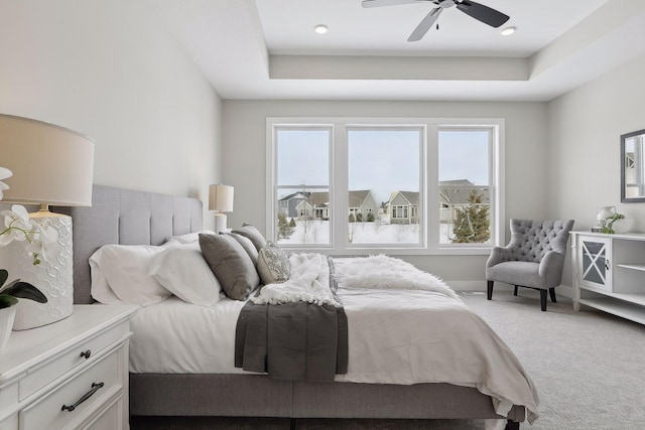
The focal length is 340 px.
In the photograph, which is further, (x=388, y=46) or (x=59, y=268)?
(x=388, y=46)

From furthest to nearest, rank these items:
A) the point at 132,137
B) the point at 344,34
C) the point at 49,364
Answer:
the point at 344,34
the point at 132,137
the point at 49,364

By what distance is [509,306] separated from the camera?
389 cm

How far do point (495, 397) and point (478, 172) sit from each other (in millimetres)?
3833

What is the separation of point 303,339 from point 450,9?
10.2 feet

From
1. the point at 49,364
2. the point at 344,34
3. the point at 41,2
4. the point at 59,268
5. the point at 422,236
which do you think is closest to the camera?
the point at 49,364

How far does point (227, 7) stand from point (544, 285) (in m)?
4.04

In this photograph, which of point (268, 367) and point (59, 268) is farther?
point (268, 367)

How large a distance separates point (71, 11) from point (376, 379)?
2.28 m

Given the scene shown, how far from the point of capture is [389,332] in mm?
1579

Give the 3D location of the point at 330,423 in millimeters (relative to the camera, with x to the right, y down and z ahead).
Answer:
(39, 1068, 1747)

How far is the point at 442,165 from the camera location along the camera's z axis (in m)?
4.77

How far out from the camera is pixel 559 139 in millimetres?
4492

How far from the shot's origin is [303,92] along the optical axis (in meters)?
4.28

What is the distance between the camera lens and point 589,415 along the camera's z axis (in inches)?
72.1

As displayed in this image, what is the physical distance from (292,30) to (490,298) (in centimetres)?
377

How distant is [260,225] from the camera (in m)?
4.60

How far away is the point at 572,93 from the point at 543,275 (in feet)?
7.79

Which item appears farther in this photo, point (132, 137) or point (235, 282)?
point (132, 137)

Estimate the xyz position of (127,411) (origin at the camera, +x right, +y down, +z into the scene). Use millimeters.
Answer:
(-796, 802, 1392)

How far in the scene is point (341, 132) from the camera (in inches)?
182

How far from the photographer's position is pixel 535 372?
2316 millimetres

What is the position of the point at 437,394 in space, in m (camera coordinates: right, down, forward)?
(0.53, 0.83, 1.58)
